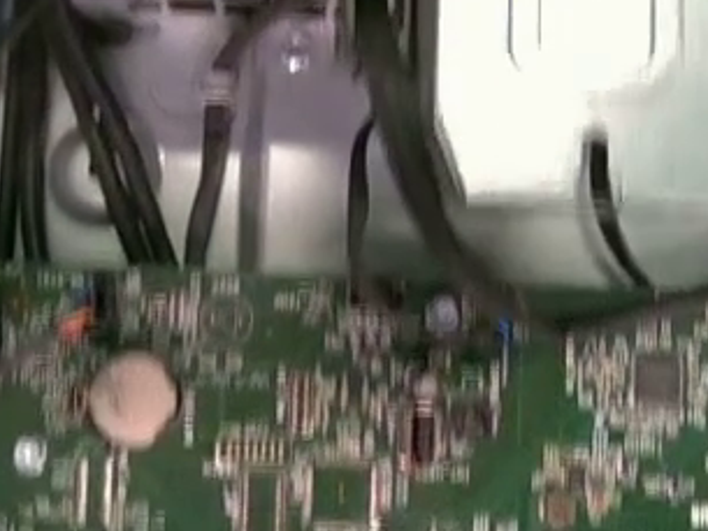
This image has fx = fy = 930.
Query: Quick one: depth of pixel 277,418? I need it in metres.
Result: 0.215 m.
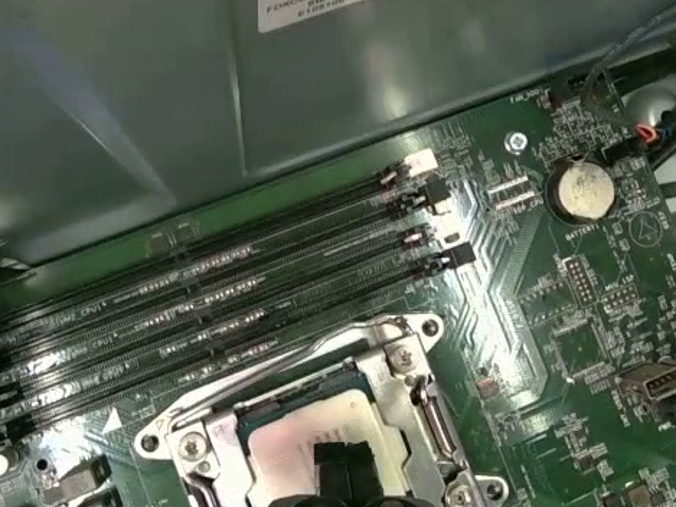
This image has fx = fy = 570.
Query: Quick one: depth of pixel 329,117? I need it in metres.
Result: 0.145 m.
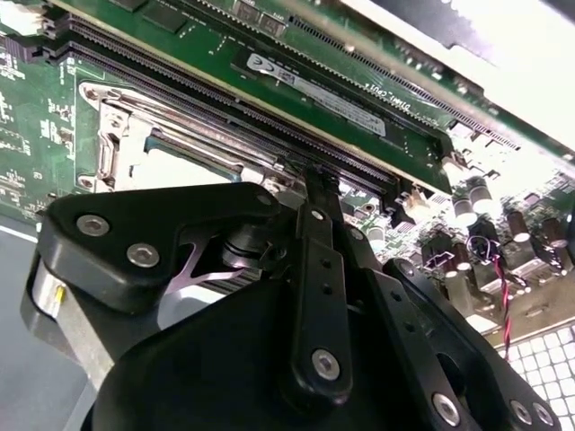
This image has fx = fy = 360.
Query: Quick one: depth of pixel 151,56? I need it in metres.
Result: 0.120 m.
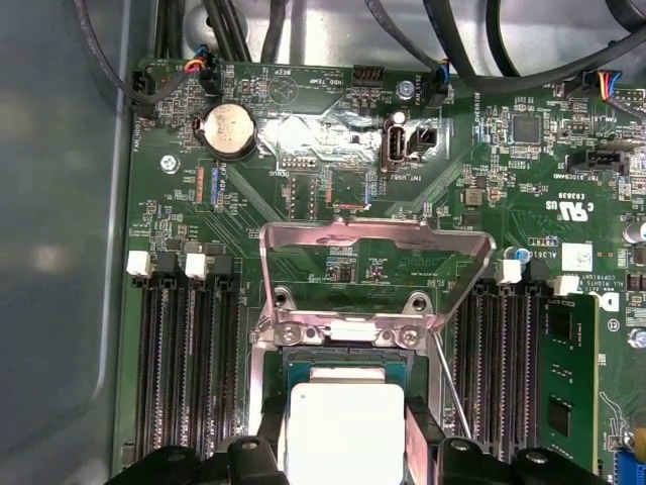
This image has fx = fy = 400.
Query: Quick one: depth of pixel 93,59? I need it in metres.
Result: 0.135 m.
